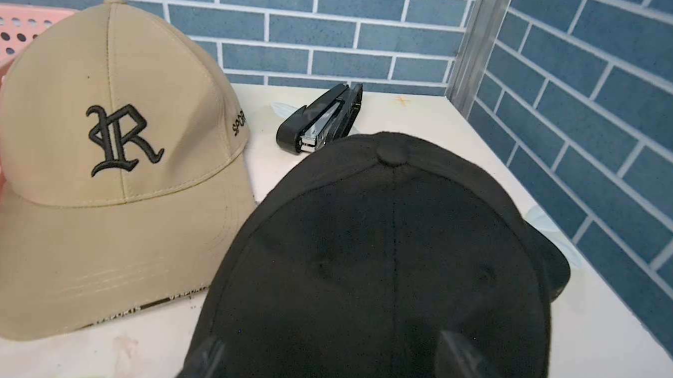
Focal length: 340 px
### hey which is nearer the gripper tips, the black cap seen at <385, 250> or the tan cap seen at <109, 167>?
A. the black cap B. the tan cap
A

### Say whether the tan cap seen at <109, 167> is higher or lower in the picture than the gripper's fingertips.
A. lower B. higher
B

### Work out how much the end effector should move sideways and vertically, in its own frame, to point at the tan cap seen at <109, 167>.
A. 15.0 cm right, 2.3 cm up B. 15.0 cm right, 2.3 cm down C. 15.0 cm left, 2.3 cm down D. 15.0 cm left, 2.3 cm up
C

